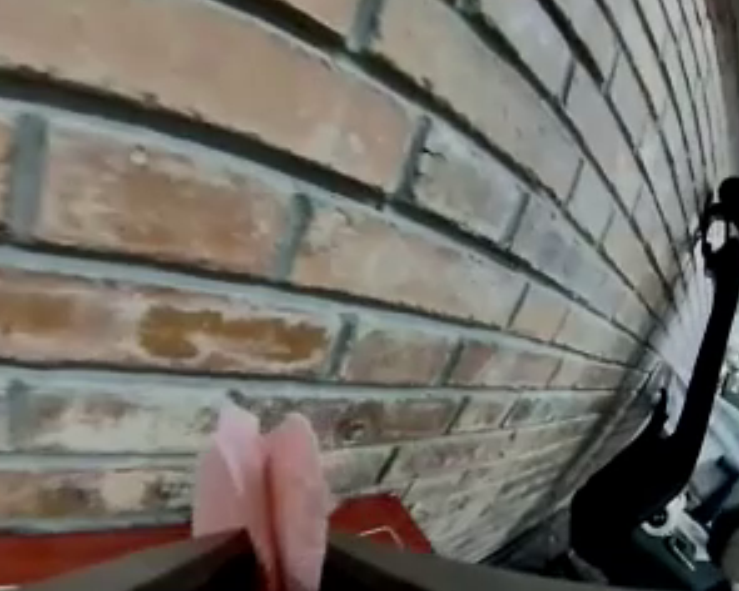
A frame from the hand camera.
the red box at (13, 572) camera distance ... 4.0 inches.
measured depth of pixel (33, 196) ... 4.2 inches.
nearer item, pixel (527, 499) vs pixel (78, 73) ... Pixel (78, 73).
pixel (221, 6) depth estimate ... 5.0 inches.
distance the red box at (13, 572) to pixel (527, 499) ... 37.8 inches.
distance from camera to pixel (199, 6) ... 4.8 inches.
